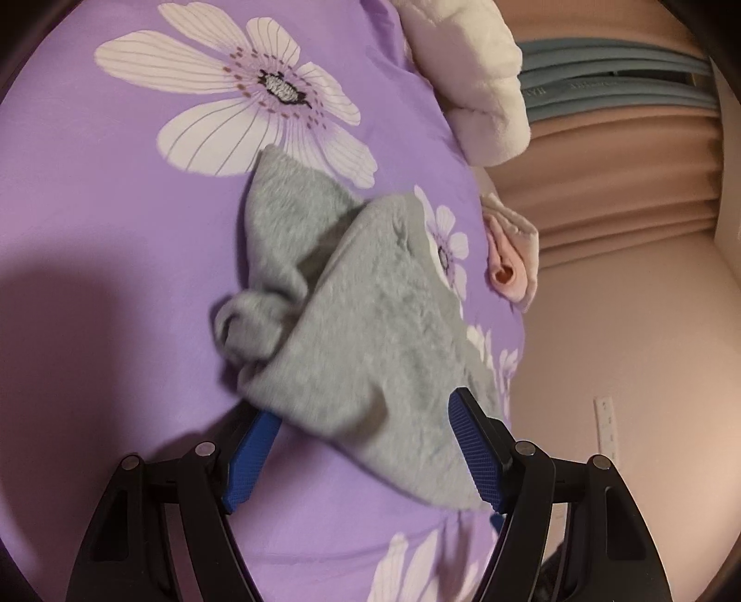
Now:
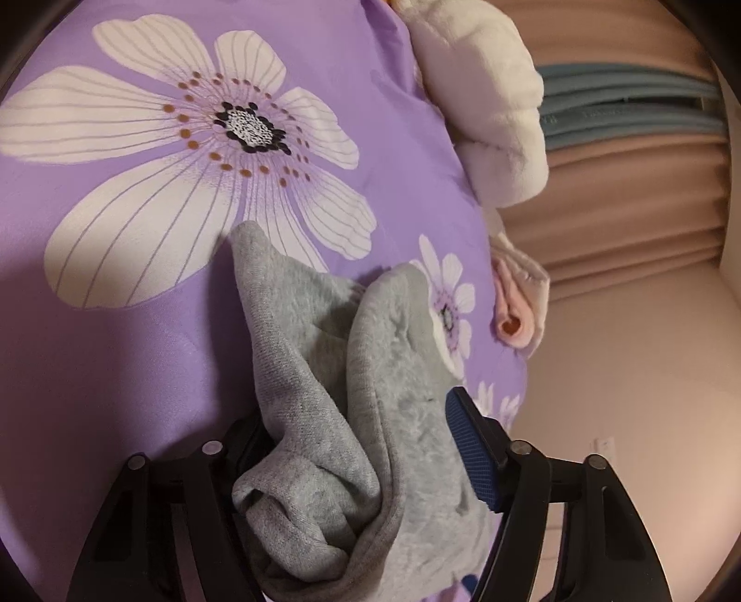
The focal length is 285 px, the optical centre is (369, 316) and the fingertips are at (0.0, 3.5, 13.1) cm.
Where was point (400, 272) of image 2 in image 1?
[399, 194]
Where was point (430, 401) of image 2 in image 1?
[429, 300]
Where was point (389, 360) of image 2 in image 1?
[394, 260]
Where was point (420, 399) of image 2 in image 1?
[421, 298]
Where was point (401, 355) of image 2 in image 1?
[403, 257]
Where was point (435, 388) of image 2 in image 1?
[433, 293]
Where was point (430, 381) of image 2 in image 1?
[428, 285]
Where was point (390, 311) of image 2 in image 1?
[393, 218]
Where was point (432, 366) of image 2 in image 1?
[430, 275]
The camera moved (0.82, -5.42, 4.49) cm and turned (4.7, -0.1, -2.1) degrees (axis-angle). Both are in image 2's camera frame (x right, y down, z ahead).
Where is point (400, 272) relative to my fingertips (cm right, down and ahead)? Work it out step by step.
Match in image 1: (399, 194)
Lens distortion: too large to triangulate
Depth by eye: about 18.6 cm
Right of the camera = (x - centre x) * depth / focal length = (400 - 369) * 18.6 / 285 = 2.0 cm
Down from the camera = (y - centre y) * depth / focal length = (272 - 316) * 18.6 / 285 = -2.9 cm
Offset = (right, down, depth) - fingertips = (2.0, -2.9, 18.6) - (0.0, 3.5, 13.1) = (2.0, -6.4, 5.5) cm
Is that point where the fingertips would close? no
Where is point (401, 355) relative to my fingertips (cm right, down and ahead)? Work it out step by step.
Match in image 1: (403, 257)
Lens distortion: small
Corrected for the turn = (403, 257) rotated by (-4.7, 0.1, 2.1) degrees = (405, 282)
Shift in y = 282 - 355 = -73 px
Pixels from centre = 282 - 316 = -34 px
Depth = (focal length * move down - pixels from centre * move ahead) / shift = (285 * (-5.42) - (-34) * 4.49) / (-73) = (-1544.7 - (-152.66)) / (-73) = -1392.04 / (-73) = 19.1 cm
Right of the camera = (x - centre x) * depth / focal length = (401 - 369) * 19.1 / 285 = 2.1 cm
Down from the camera = (y - centre y) * depth / focal length = (355 - 316) * 19.1 / 285 = 2.6 cm
Offset = (right, down, depth) - fingertips = (2.1, 2.6, 19.1) - (0.0, 3.5, 13.1) = (2.1, -0.9, 6.0) cm
Is that point where the fingertips would close? no
